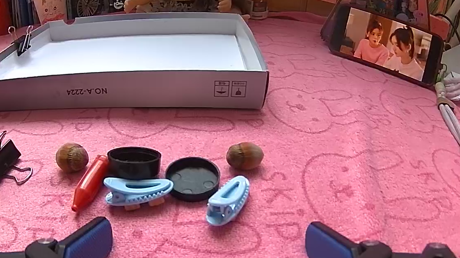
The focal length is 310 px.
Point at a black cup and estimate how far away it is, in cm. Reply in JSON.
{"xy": [133, 162], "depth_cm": 17.7}
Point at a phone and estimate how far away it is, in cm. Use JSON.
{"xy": [385, 48], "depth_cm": 36.1}
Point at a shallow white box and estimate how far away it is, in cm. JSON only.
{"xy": [117, 91], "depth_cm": 24.3}
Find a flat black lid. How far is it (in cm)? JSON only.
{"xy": [192, 177], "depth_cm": 19.1}
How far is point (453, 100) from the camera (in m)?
0.317
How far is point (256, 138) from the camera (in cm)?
23.1
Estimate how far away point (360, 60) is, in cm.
38.2
